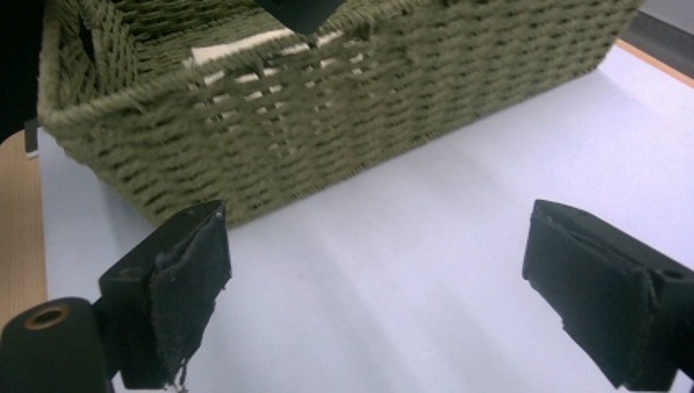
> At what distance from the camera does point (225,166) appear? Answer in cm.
About 19.5 cm
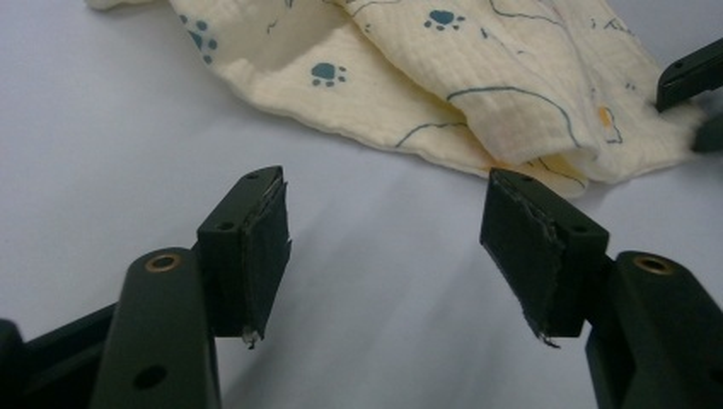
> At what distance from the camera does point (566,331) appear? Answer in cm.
About 7.5 cm
